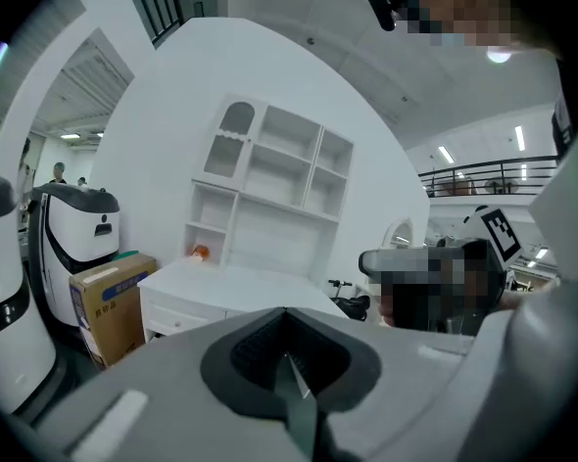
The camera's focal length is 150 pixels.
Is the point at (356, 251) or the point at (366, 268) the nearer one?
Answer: the point at (366, 268)
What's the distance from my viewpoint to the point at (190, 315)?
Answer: about 482 mm
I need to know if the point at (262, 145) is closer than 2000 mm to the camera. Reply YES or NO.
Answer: YES
